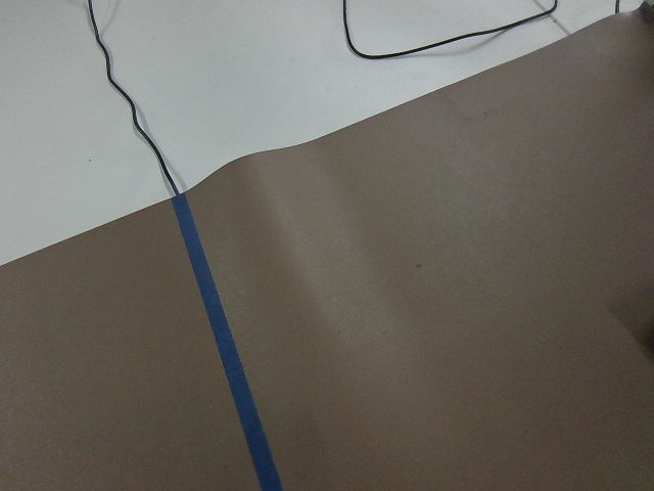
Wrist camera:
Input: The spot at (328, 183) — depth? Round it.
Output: Around 31 centimeters.
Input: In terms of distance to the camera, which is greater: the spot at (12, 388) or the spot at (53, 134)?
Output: The spot at (53, 134) is further away.
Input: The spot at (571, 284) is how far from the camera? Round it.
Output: The camera is 27 centimeters from the spot at (571, 284).
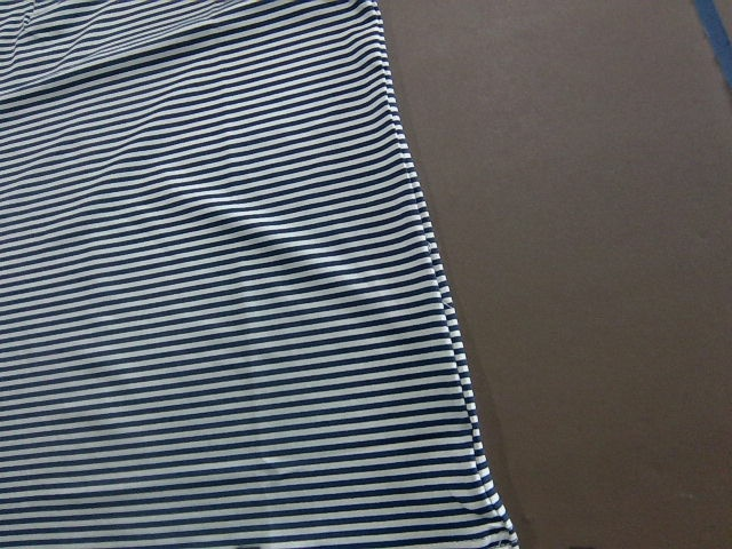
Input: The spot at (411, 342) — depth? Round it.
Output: Around 29 centimeters.
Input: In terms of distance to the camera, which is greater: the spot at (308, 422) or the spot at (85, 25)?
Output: The spot at (85, 25) is further away.
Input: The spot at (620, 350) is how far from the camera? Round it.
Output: The camera is 27 centimeters from the spot at (620, 350).
